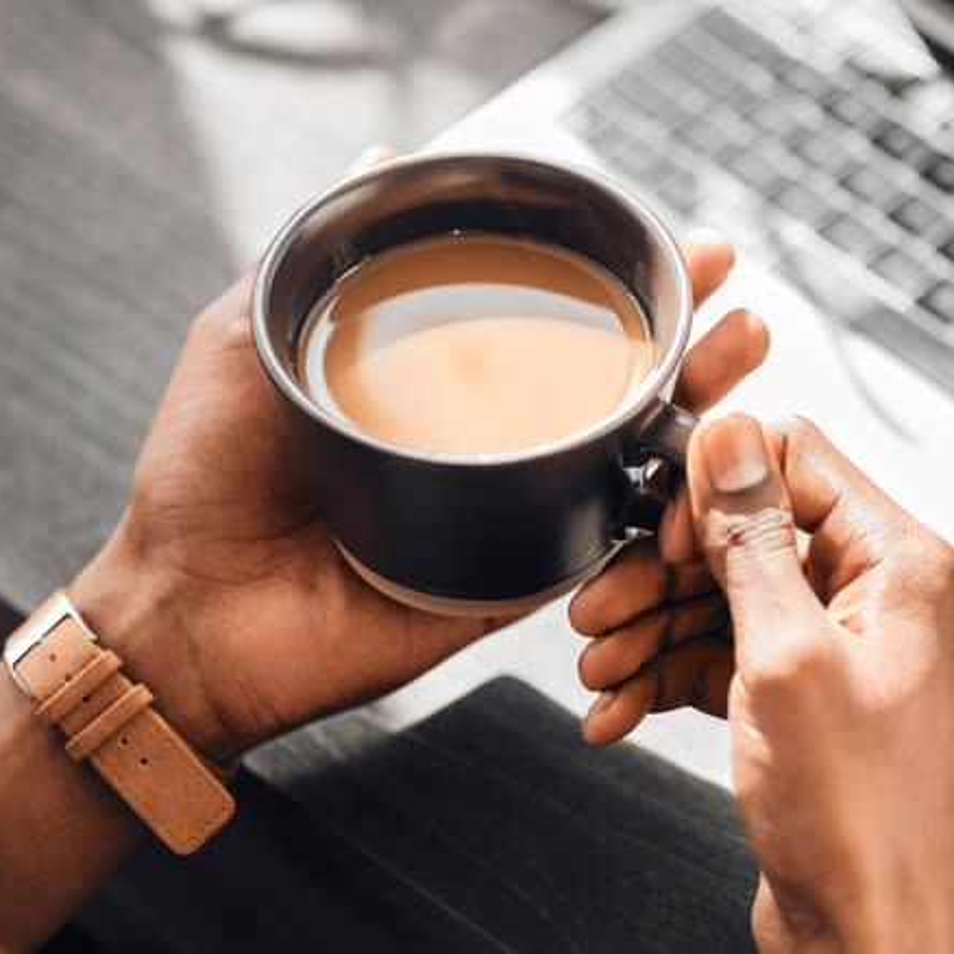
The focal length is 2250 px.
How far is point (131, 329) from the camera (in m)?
0.61
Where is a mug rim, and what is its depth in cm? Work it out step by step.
Location: (482, 456)
Opposite edges: (251, 312), (691, 308)
Apparent span = √((691 − 251)² + (312 − 308)²) = 440 px
Physical span ≈ 8.6 cm
Depth = focal length × physical span / apparent span = 2250 × 8.6 / 440 = 44.0 cm
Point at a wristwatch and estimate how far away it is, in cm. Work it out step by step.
Location: (116, 726)
Opposite edges: (25, 624), (210, 835)
Apparent span = √((210 − 25)² + (835 − 624)²) = 281 px
Physical span ≈ 6.5 cm
Depth = focal length × physical span / apparent span = 2250 × 6.5 / 281 = 52.0 cm
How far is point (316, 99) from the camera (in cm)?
66.5
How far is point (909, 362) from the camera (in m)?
0.59
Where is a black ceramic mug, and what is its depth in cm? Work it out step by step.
Location: (478, 493)
Opposite edges: (456, 153), (504, 610)
Apparent span = √((504 − 456)² + (610 − 153)²) = 460 px
Physical span ≈ 9.4 cm
Depth = focal length × physical span / apparent span = 2250 × 9.4 / 460 = 46.0 cm
